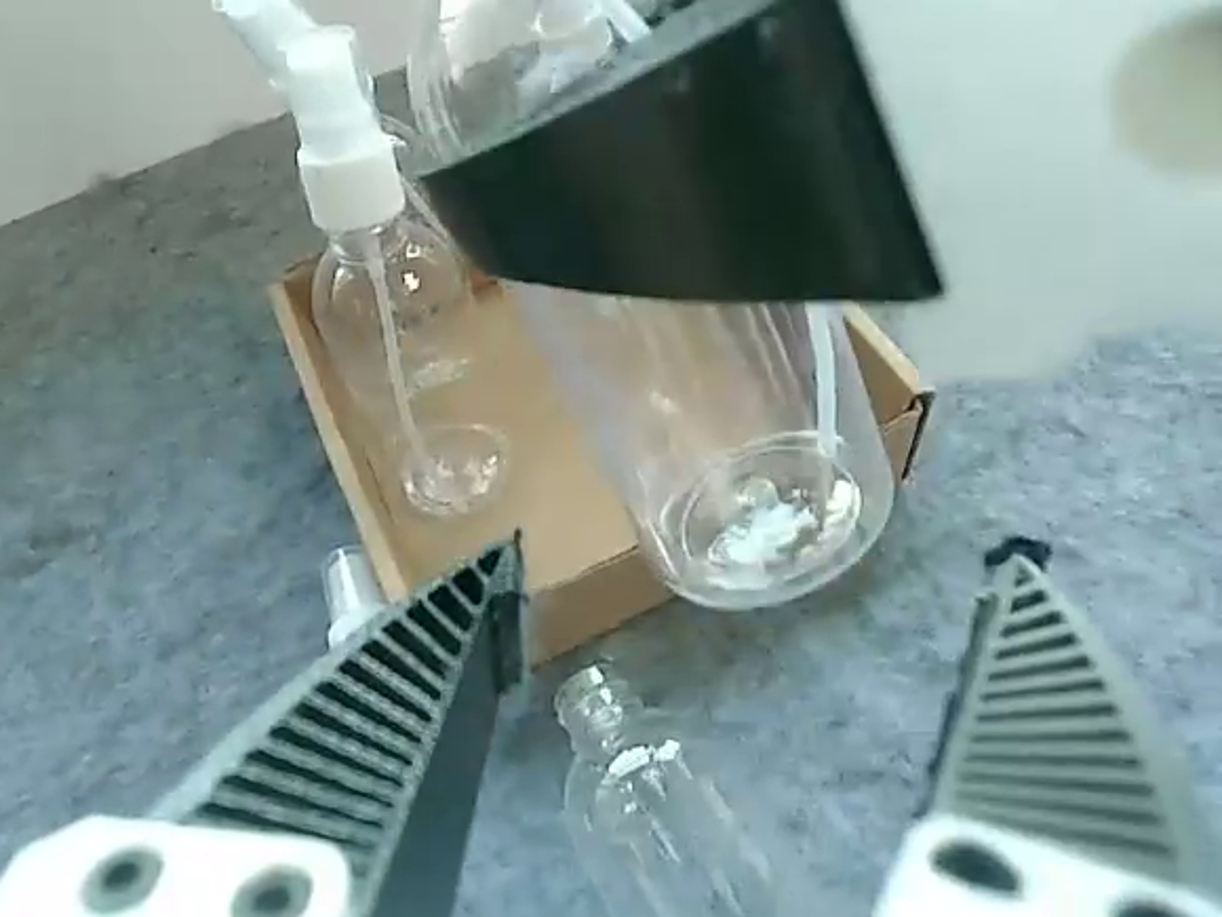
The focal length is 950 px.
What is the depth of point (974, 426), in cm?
29.1
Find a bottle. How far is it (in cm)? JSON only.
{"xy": [666, 852], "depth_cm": 23.3}
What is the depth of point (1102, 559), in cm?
25.9
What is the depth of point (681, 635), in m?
0.266
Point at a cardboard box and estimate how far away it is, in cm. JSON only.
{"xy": [593, 580], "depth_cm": 24.3}
